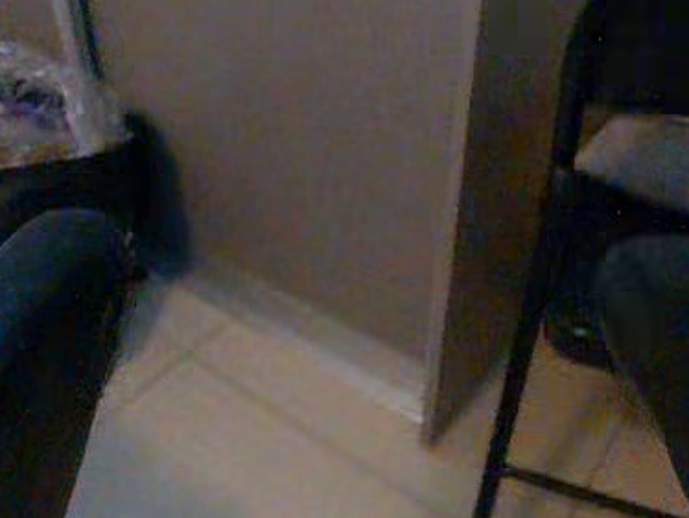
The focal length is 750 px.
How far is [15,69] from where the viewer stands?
3.219 ft

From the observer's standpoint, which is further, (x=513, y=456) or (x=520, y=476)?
(x=513, y=456)

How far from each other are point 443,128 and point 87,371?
2.277ft

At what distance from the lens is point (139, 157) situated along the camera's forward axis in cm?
103.4

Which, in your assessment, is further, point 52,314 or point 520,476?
point 520,476

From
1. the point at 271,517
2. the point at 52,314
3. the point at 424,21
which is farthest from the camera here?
the point at 271,517

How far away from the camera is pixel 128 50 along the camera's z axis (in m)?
1.01

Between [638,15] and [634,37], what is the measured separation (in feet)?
0.06

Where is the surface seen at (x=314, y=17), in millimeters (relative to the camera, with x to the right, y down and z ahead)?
(-33, -258, 779)

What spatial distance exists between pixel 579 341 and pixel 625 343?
56.8cm

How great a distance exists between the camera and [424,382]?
0.92m

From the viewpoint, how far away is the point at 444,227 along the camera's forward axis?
31.05 inches

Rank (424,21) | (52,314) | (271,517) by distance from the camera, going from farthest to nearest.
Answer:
(271,517) → (424,21) → (52,314)

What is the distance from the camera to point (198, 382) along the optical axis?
41.40 inches

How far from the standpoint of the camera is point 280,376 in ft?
3.47

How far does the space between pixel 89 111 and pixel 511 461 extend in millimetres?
705

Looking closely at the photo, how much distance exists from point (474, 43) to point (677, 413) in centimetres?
60.5

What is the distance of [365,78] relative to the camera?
0.78m

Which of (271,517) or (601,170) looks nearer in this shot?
(601,170)

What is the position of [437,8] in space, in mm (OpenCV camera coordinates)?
(86, -232, 678)

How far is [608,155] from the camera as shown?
70.5 centimetres

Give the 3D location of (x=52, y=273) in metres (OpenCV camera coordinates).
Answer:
(-0.032, 0.002, 0.080)
